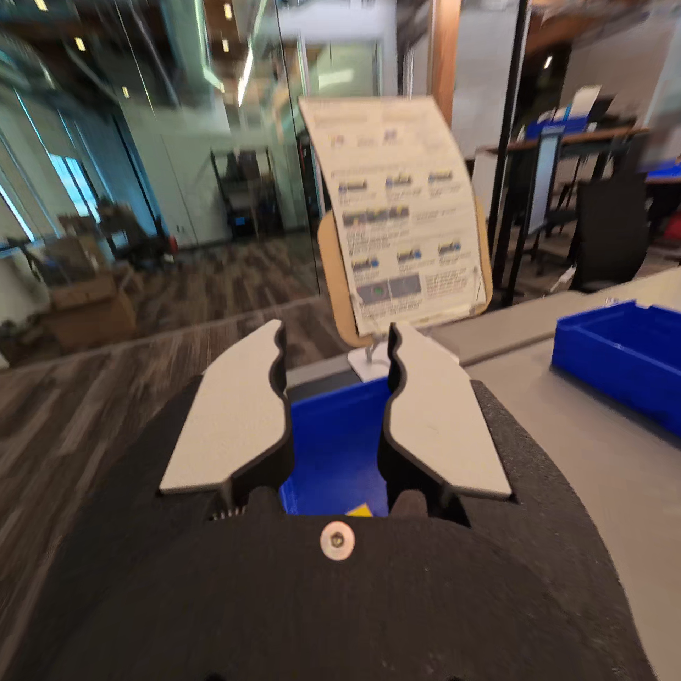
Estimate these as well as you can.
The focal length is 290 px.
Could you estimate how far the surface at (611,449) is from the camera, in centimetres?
It's 42.8 centimetres away.
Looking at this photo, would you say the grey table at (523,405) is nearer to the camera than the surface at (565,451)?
no
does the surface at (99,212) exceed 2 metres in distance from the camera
yes
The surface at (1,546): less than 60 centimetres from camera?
no
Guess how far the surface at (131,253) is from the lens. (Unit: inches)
Roughly 185.0 inches from the viewpoint.
